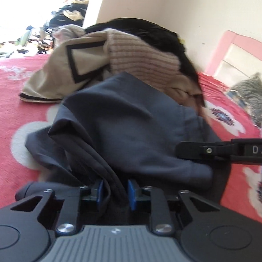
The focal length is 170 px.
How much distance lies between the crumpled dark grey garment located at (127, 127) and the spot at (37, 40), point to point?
2303 mm
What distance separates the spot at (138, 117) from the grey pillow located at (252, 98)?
1065 mm
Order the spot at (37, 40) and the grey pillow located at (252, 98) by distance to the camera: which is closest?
The grey pillow located at (252, 98)
